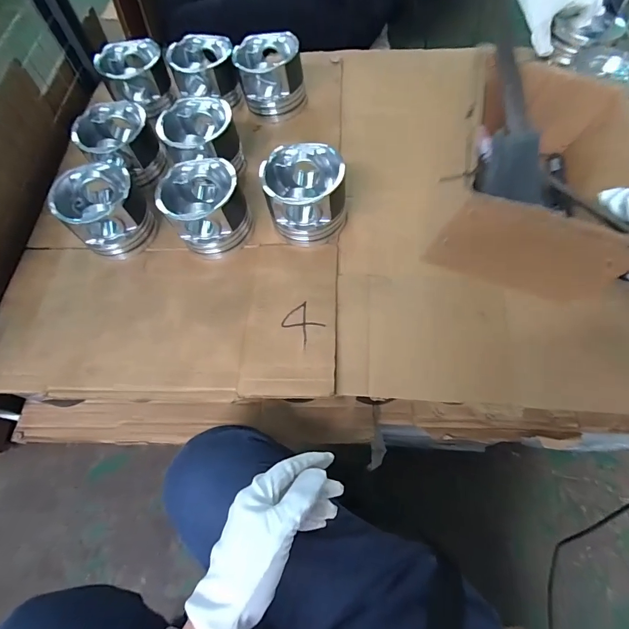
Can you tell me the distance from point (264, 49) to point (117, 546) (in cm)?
96.8

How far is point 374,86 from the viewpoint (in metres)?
0.694

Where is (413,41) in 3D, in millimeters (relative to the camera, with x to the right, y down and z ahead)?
(270, -746, 1028)

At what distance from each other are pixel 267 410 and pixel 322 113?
535 mm

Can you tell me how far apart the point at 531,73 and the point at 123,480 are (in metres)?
0.949

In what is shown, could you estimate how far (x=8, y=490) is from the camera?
807 mm

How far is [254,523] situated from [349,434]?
0.881 ft

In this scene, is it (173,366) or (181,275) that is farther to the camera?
(181,275)

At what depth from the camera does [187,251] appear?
1.988 ft

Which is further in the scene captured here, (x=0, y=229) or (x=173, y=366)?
(x=0, y=229)

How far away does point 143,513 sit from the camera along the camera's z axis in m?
0.771

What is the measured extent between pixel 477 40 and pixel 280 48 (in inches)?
24.67

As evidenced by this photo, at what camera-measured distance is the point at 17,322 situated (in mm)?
551

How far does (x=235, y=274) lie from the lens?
0.563m

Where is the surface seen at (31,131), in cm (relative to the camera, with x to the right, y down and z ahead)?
(-50.0, -32.4, 66.5)

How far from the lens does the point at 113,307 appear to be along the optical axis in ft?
1.810

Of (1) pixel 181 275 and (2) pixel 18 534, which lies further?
(2) pixel 18 534

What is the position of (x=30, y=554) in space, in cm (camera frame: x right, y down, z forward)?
(-54.9, 46.4, 74.6)

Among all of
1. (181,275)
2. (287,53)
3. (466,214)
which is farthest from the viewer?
(287,53)

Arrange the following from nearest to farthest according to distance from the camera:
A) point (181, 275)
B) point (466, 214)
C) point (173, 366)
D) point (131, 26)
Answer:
point (466, 214) < point (173, 366) < point (181, 275) < point (131, 26)

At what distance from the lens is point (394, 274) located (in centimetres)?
53.0

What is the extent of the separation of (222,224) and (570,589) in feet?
2.866

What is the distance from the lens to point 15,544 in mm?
758
